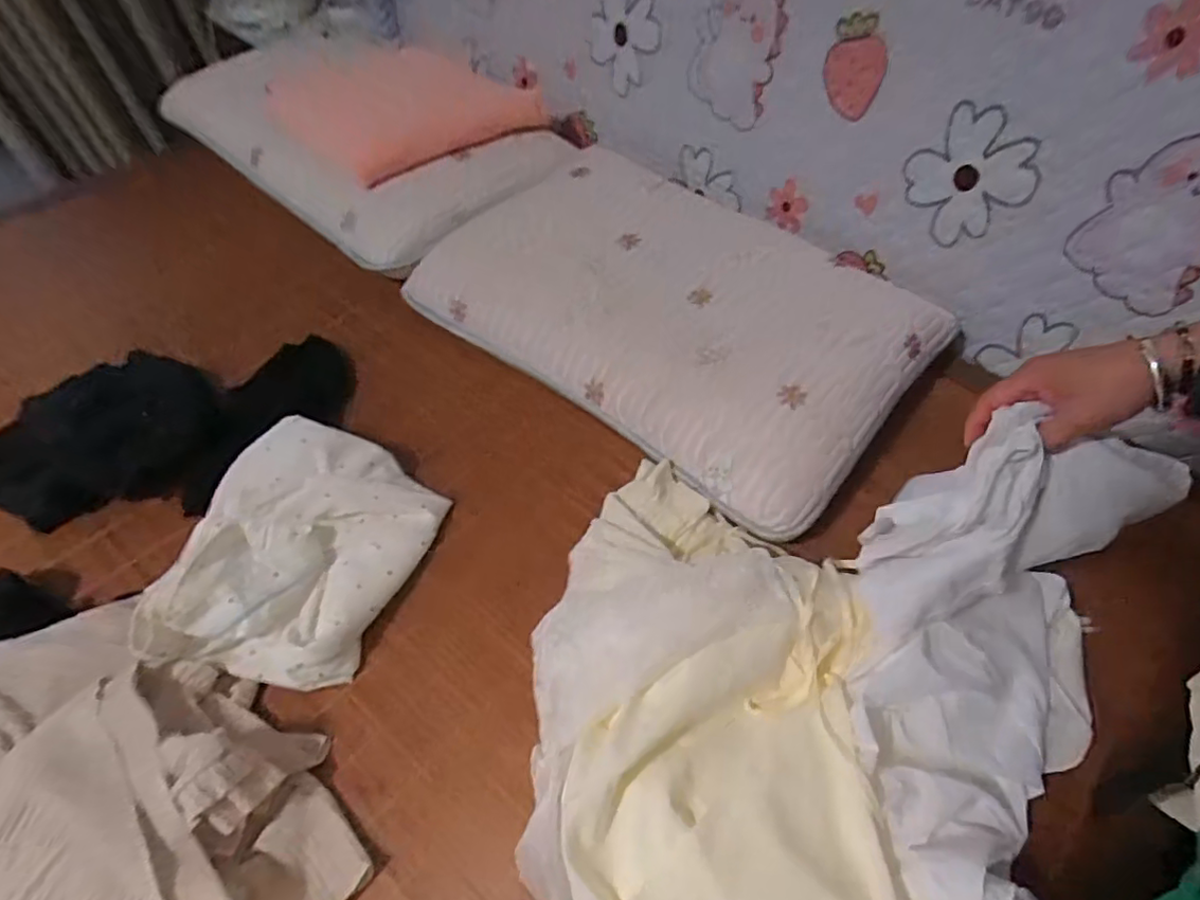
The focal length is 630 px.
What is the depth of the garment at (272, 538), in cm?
65.8
